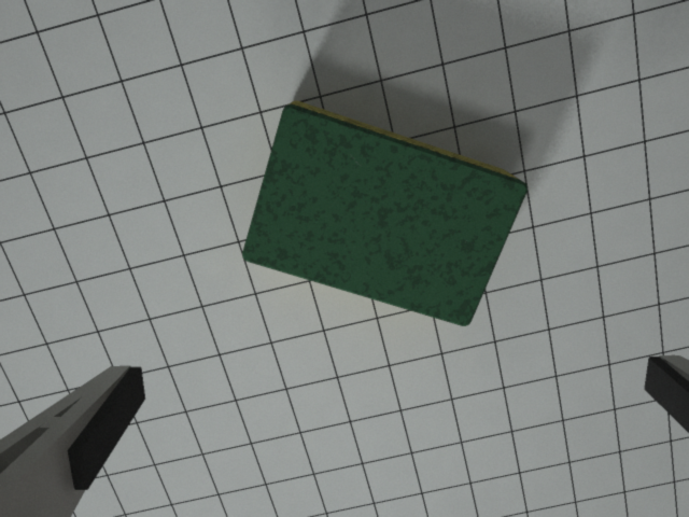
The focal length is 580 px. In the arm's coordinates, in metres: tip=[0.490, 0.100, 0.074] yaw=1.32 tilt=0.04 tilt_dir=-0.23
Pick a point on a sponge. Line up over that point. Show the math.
Sponge: pixel (381, 214)
Spot straight below the gripper: (372, 251)
Error right in the picture ≈ 0.003 m
Error up in the picture ≈ 0.013 m
Picture right, in the arm's axes = (cos(yaw), sin(yaw)) = (cos(1.32), sin(1.32)) = (0.248, 0.969)
Picture up, in the arm's axes = (-sin(yaw), cos(yaw)) = (-0.969, 0.248)
Move = error right × picture right + error up × picture up = 0.003 × (0.248, 0.969) + 0.013 × (-0.969, 0.248) = (-0.012, 0.006) m
New position = tip + move = (0.490, 0.100) + (-0.012, 0.006) = (0.478, 0.106) m
Length of the move = √((-0.012)² + 0.006²) = 0.013 m
Already lined up (within 0.02 m)? 0.013 < 0.02, so yes
